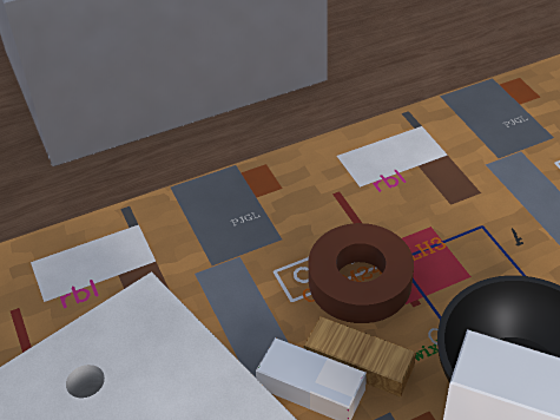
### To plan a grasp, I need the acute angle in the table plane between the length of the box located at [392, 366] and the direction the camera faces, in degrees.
61

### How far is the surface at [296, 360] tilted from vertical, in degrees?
90

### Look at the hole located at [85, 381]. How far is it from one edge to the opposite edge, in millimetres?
21

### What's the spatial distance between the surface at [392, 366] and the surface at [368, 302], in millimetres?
45

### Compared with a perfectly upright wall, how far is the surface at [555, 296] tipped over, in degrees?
14

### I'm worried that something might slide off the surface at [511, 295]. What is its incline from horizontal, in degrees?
67

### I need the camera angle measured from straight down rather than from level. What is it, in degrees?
43

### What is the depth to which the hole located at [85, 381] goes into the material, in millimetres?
22

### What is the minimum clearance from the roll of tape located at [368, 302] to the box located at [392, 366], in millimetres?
13

